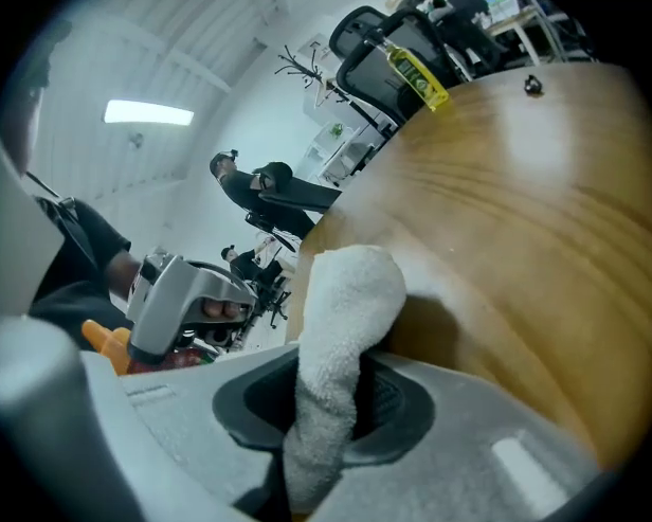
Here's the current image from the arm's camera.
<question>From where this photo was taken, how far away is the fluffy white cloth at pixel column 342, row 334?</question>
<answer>Roughly 6.8 cm.</answer>
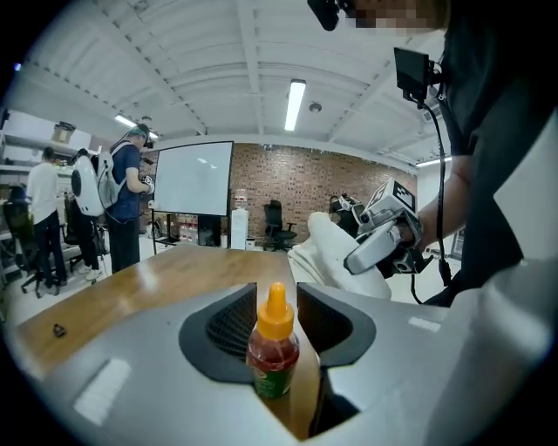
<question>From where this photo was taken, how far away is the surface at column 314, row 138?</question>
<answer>Roughly 307.1 cm.</answer>
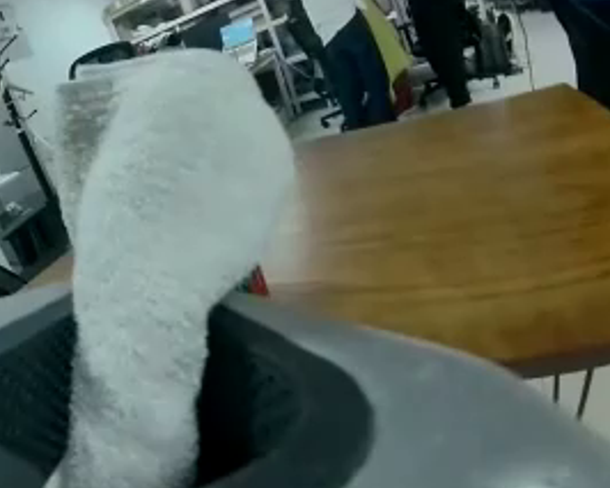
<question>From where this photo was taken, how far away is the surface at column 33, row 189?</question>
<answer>Roughly 185.9 cm.</answer>
